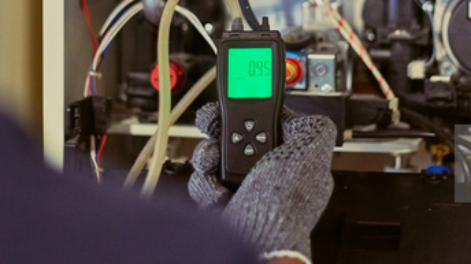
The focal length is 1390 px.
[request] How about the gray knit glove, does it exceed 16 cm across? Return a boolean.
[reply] False
